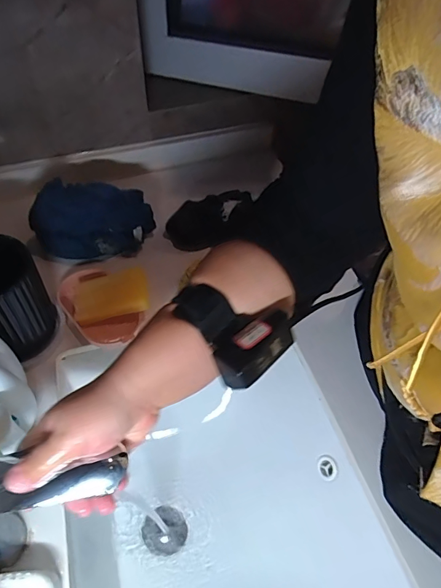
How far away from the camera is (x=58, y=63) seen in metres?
0.66

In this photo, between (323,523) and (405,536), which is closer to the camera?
(405,536)

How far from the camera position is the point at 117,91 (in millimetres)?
726

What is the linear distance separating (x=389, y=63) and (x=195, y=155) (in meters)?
0.67

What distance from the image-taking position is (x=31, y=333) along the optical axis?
527 mm

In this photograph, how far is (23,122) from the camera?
2.282 feet

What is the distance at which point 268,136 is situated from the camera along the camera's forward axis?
2.773ft

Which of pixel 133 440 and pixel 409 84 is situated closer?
pixel 409 84

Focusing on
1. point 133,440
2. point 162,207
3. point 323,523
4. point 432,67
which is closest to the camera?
point 432,67

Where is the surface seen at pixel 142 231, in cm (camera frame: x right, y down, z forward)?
(-13.2, -9.6, 66.8)

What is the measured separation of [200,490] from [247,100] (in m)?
0.68

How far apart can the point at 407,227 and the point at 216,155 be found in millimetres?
659

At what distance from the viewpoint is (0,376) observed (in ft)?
1.28

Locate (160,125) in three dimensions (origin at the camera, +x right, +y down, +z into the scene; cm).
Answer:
(-12.0, -30.3, 78.4)

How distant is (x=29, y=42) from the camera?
2.070ft

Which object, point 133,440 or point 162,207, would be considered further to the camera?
point 162,207

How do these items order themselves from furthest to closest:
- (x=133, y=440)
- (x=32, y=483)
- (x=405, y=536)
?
(x=405, y=536), (x=133, y=440), (x=32, y=483)

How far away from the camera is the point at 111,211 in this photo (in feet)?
2.13

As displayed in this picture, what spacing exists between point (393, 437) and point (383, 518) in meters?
0.09

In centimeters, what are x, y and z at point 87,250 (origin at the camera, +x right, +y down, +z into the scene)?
(-21.7, -6.6, 64.5)

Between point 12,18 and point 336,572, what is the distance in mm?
858

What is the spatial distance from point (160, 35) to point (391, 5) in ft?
2.32

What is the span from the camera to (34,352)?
0.54m
